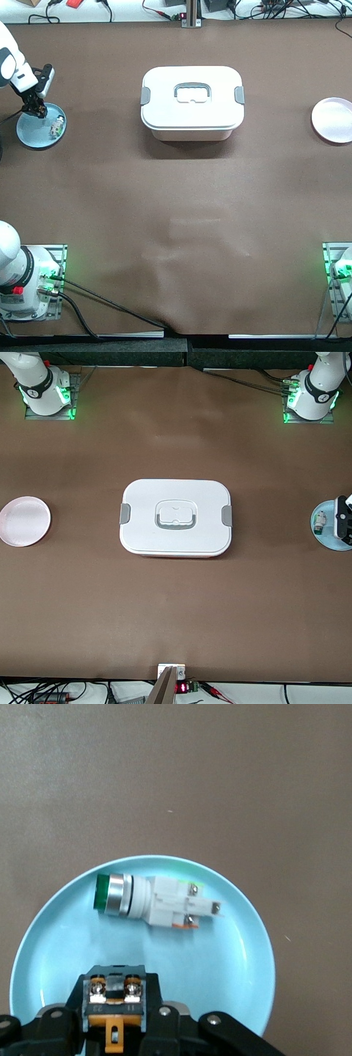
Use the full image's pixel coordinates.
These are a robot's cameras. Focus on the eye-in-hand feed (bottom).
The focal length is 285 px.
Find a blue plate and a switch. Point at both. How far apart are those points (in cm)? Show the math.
Blue plate: at (45, 945), depth ≈ 19.5 cm
Switch: at (113, 1002), depth ≈ 13.2 cm
Gap across the image ≈ 5.3 cm
Depth gap = 19.5 − 13.2 = 6.3 cm
Straight-line distance = √(gap across the image² + depth gap²) = √(5.3² + 6.3²) = 8.2 cm
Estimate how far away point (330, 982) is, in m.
0.237
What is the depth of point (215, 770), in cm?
21.1
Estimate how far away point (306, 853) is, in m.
0.227
